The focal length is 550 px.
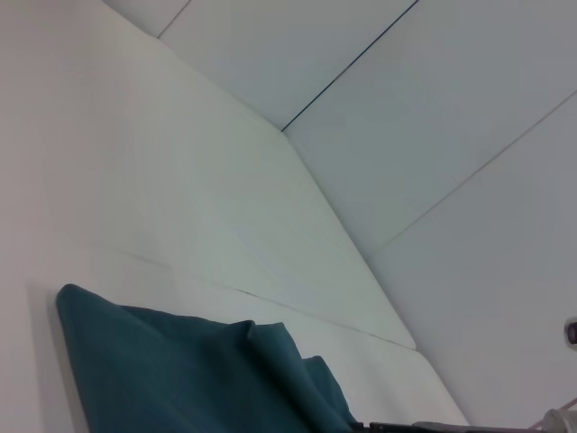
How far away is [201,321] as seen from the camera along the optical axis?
0.46 meters

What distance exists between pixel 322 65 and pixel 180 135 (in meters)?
0.51

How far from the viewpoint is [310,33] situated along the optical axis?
3.490ft

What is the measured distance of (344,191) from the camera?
1.10 m

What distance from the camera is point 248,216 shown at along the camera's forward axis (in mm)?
714

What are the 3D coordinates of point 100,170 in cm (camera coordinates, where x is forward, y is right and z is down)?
(50.2, -16.5, -4.6)

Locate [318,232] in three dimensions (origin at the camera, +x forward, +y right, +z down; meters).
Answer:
(0.917, 0.060, 0.020)

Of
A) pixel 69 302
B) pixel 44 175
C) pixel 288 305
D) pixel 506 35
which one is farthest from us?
pixel 506 35

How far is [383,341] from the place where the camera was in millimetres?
797

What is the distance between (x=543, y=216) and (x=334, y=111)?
476 mm

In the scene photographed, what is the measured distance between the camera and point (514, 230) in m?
0.89

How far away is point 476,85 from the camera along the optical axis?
0.99m

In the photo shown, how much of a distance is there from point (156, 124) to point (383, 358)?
42.9cm

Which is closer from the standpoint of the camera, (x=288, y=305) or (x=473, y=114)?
(x=288, y=305)

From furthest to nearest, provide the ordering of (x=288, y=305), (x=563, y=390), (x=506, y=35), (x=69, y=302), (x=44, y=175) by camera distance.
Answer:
1. (x=506, y=35)
2. (x=563, y=390)
3. (x=288, y=305)
4. (x=44, y=175)
5. (x=69, y=302)

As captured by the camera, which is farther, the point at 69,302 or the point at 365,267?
the point at 365,267

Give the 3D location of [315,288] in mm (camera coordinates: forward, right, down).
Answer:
(731, 45, 91)

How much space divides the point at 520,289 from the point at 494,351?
105mm

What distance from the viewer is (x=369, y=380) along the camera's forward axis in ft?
2.15

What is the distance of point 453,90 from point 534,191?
24.6 centimetres

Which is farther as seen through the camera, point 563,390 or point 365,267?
point 365,267

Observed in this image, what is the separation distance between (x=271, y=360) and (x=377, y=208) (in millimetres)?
639

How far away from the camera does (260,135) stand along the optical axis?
1.05m
